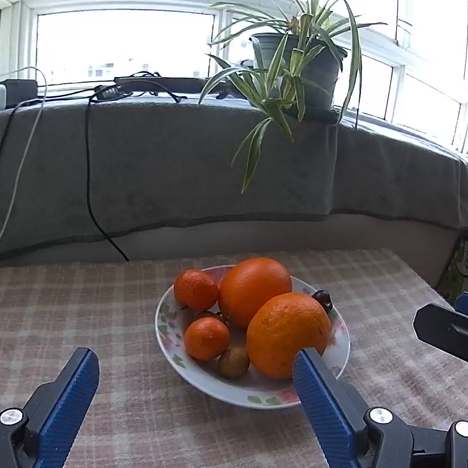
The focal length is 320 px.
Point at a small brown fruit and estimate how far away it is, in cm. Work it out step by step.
Location: (233, 363)
Opposite edges: (233, 345), (233, 378)
Apparent span = 378 - 345 = 33 px
Actual span: about 2.7 cm
Distance from the camera = focal length * actual span / apparent span = 320 * 2.7 / 33 = 26.2 cm
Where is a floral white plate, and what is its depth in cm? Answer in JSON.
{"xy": [341, 338], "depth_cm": 26.9}
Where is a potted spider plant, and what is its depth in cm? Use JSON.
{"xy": [298, 64], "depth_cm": 24.8}
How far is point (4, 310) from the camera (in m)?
0.302
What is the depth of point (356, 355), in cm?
29.0
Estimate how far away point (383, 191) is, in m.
0.480
